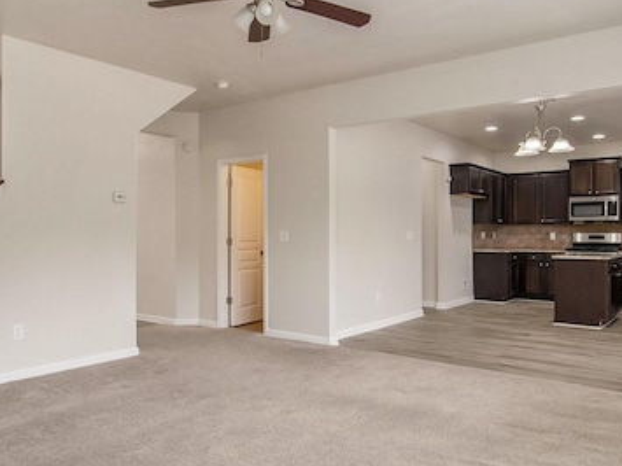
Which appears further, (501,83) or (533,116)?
(533,116)

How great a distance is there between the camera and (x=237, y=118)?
21.1 ft

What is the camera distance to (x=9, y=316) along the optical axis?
14.1ft

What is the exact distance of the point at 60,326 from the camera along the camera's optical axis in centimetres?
463

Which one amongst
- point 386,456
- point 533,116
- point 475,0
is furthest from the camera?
point 533,116

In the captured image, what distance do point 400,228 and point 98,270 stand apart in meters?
3.90

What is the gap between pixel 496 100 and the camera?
4.51 m

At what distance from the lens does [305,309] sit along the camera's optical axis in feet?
19.2

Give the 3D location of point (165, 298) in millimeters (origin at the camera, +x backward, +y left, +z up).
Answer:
(-6905, 1862, -842)

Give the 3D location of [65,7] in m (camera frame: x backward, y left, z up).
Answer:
(-3.72, 1.68, 1.55)

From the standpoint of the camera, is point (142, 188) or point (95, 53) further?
point (142, 188)

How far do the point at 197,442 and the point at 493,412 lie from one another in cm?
187

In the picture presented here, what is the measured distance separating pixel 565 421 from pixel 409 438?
3.43 ft

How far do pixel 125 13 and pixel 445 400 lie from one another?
3495 millimetres

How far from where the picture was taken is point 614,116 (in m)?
6.98

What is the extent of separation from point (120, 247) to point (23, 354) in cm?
124

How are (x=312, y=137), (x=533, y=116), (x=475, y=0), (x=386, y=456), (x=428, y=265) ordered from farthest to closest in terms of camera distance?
(x=428, y=265) > (x=533, y=116) > (x=312, y=137) > (x=475, y=0) > (x=386, y=456)

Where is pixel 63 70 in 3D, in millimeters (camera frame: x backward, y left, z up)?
(-4671, 2133, 1399)

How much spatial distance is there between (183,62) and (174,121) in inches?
80.8

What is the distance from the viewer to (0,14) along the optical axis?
386cm

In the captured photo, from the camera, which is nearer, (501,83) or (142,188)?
(501,83)

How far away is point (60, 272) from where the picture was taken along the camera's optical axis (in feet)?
15.2

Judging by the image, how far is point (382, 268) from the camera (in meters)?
6.80
